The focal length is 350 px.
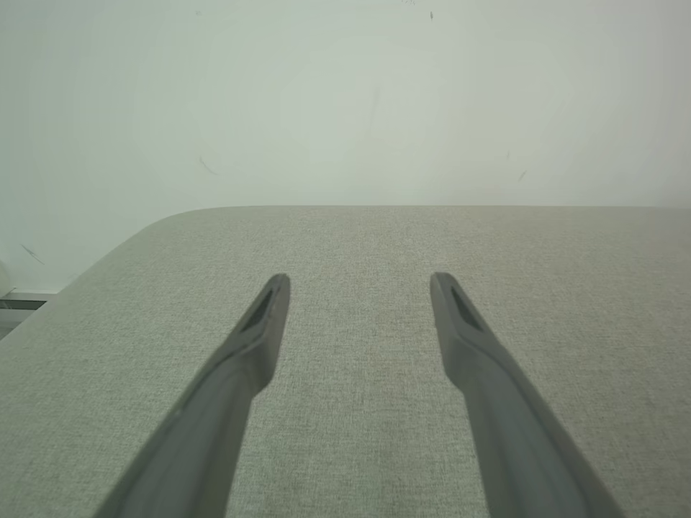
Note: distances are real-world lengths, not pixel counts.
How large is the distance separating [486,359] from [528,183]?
0.676m

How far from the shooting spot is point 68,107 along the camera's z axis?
2.106 feet

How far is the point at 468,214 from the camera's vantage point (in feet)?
1.509

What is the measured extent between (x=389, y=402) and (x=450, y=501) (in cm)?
6.3

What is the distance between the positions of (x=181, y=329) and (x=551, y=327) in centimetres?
29.2

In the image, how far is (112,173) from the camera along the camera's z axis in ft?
2.282

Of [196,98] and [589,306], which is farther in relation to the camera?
[196,98]

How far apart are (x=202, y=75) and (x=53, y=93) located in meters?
0.287

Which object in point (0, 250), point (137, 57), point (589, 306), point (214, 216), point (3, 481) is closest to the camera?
point (3, 481)

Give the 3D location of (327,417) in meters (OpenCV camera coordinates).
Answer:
(-0.011, 0.098, 0.211)

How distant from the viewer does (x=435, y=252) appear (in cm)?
35.5

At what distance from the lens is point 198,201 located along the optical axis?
0.708m

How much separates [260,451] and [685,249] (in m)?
0.454

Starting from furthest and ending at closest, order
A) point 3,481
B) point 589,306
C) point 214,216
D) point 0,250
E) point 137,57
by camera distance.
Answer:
point 0,250 > point 137,57 > point 214,216 > point 589,306 > point 3,481

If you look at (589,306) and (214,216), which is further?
(214,216)

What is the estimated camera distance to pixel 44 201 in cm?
73.4

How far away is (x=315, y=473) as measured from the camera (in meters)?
0.187

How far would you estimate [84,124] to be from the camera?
65.5 centimetres

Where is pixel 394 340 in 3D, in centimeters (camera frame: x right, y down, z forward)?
(3.7, 6.0, 25.4)

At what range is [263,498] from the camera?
7.06 inches

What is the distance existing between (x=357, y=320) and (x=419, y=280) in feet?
0.248

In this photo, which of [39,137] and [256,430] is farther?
[39,137]

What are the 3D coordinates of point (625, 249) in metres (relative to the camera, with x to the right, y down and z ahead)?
(0.294, -0.011, 0.350)
